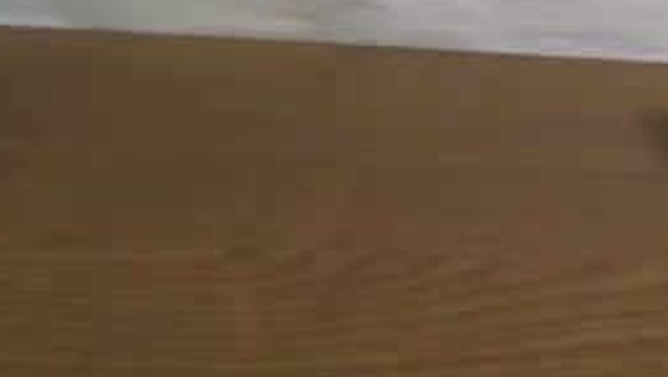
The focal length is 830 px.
point (52,1) observed depth: 649mm
point (656,49) depth (from camera): 608mm
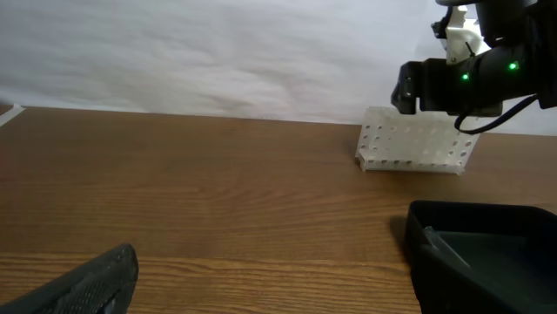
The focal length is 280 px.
point (28,280) observed depth: 267mm
point (412,92) depth (from camera): 365mm
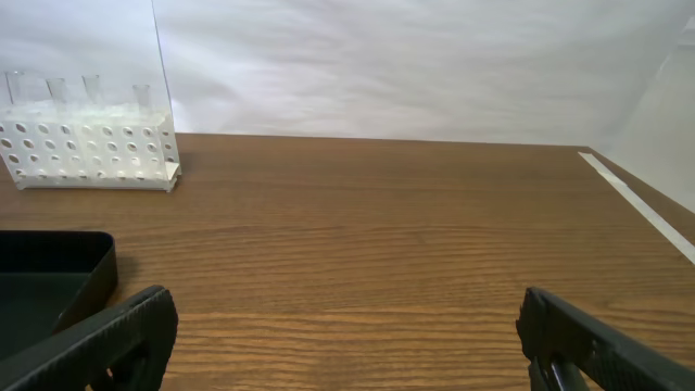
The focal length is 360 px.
point (545,193) observed depth: 522mm
point (494,221) depth (from camera): 449mm
